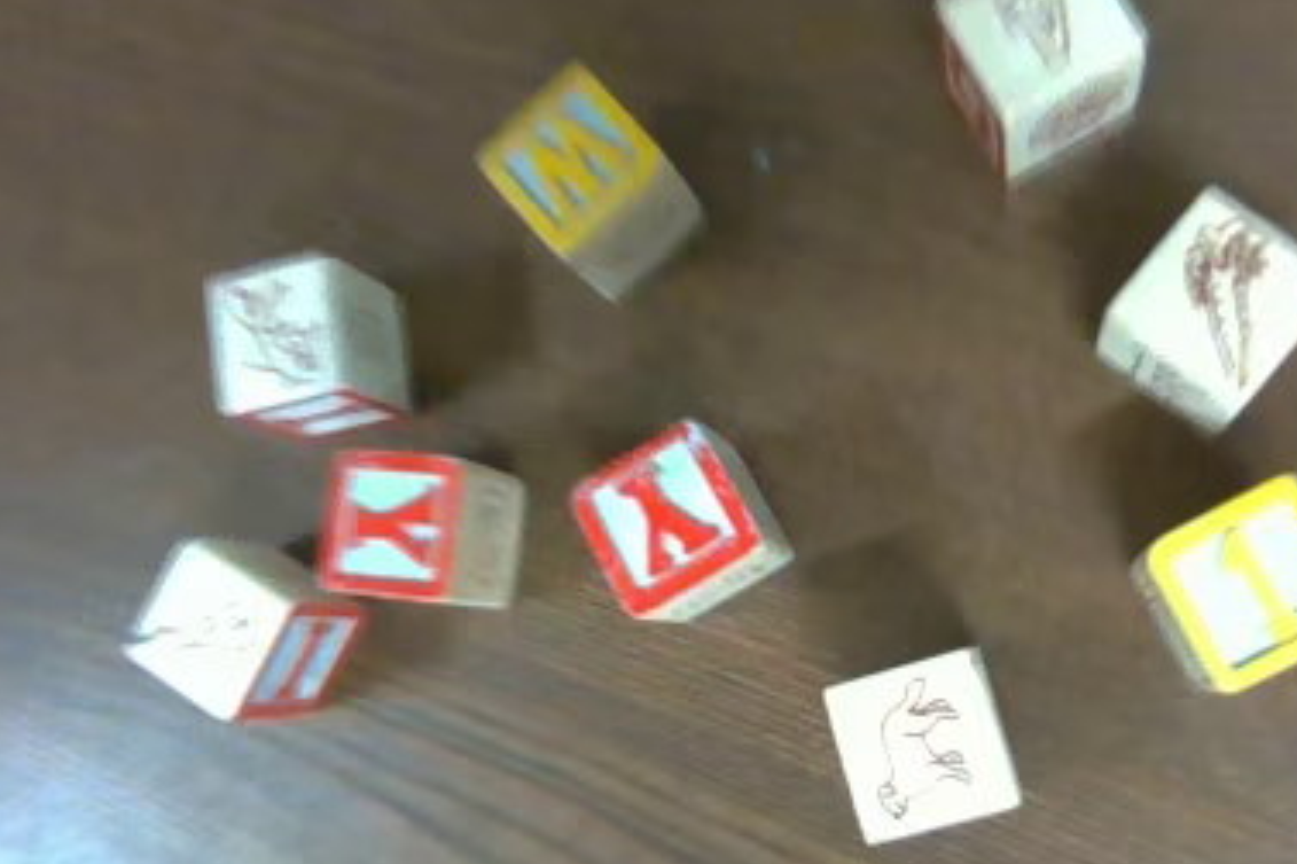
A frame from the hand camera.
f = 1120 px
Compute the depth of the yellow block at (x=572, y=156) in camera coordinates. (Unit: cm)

23.4 cm

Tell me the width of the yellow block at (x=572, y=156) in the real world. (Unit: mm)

31 mm

